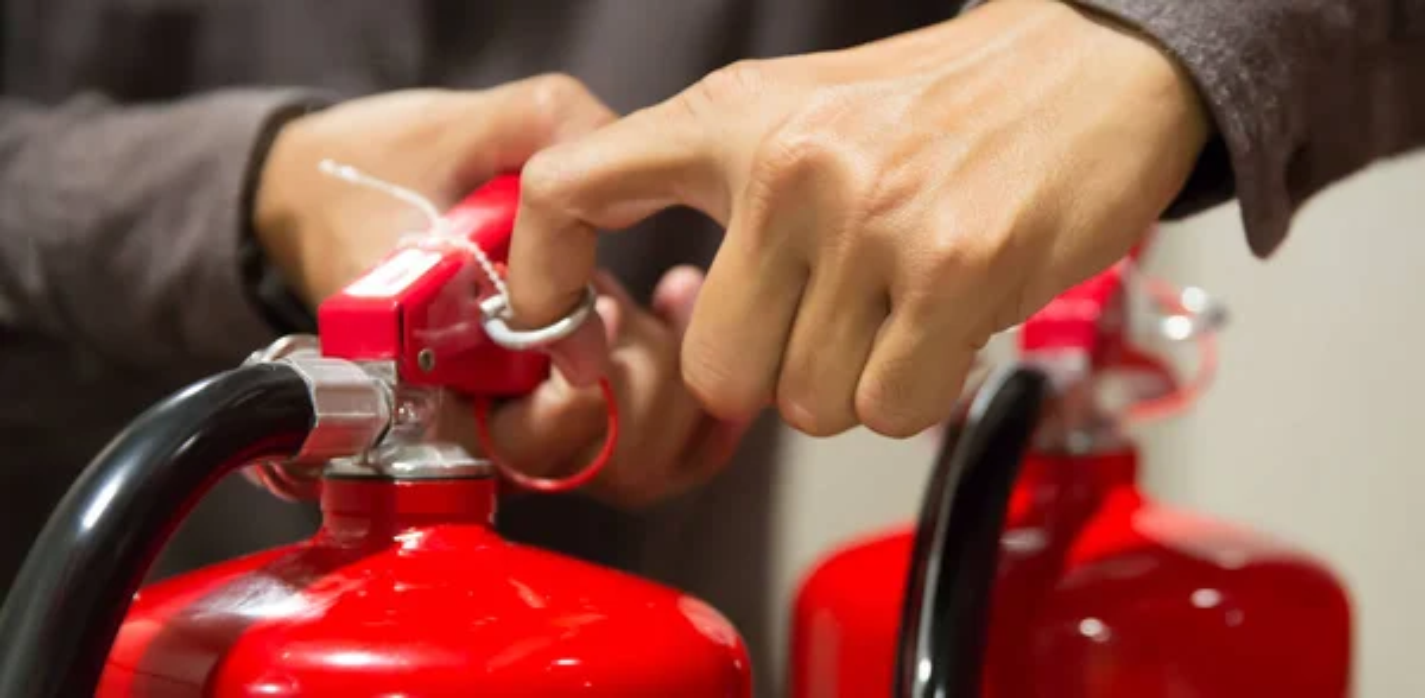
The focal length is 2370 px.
Exceeds 20 mm in width: the red safety pin ring at (552, 480)? Write 1 for yes and 0 for no.
1
What size is the metal ring at (537, 335) along its longest edge? Tell me briefly.
26 mm, roughly.
how far the metal ring at (537, 335) from the extinguisher valve at (421, 352)
Tell me briefly.
It comes to 30 mm.
I'd like the distance from the camera to the red safety pin ring at (552, 480). Tell me briefly.
Around 619 mm.
